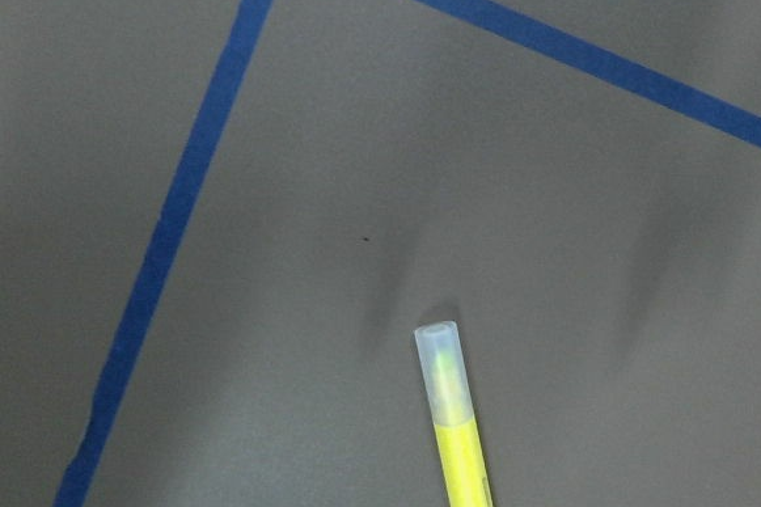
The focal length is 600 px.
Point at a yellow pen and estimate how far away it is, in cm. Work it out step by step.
Pixel: (438, 341)
Opposite edges: (439, 453), (479, 444)
Apparent span = √((479 − 439)² + (453 − 444)²) = 41 px
Real span ≈ 1.5 cm
Distance from the camera = focal length × real span / apparent span = 600 × 1.5 / 41 = 22.0 cm
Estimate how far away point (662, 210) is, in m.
0.229
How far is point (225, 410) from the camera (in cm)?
22.5
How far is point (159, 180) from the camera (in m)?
0.214
